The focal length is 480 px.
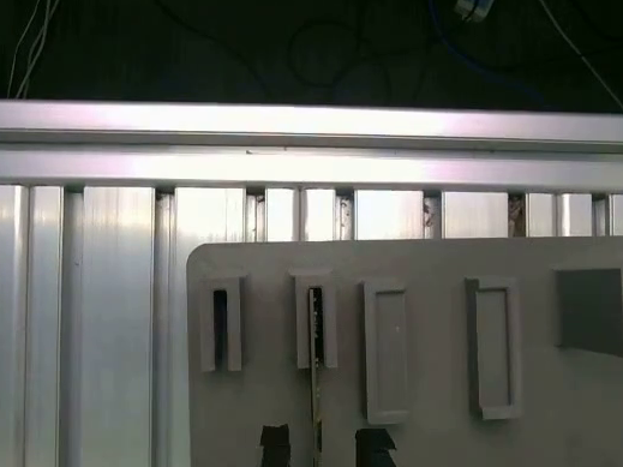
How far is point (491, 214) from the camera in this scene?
8.68 inches

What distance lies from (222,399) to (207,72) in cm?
98.6

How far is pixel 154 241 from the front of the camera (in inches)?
8.18

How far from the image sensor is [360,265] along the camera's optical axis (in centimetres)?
20.5

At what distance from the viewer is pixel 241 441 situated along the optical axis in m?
0.19

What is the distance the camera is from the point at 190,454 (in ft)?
0.64

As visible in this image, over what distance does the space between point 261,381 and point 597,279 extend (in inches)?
5.49

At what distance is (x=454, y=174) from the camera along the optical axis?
0.727 feet

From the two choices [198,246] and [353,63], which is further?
[353,63]

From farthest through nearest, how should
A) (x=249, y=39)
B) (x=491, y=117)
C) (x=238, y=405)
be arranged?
(x=249, y=39), (x=491, y=117), (x=238, y=405)

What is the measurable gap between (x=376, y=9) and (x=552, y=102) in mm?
459

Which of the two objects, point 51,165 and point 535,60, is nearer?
point 51,165

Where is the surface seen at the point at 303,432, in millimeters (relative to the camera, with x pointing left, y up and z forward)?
(4, -84, 196)

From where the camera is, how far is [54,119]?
206mm

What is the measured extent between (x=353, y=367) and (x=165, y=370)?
0.08 metres

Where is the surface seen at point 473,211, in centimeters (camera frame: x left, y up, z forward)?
(-7.4, 1.0, 22.0)

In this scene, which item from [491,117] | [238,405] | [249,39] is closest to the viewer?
[238,405]

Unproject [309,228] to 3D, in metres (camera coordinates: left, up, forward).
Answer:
(0.001, 0.002, 0.213)

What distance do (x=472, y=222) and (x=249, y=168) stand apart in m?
0.10

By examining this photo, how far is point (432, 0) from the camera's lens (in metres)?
1.12

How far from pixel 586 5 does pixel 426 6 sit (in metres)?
0.38

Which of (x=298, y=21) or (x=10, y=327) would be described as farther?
(x=298, y=21)

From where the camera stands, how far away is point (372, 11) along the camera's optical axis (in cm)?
110.9
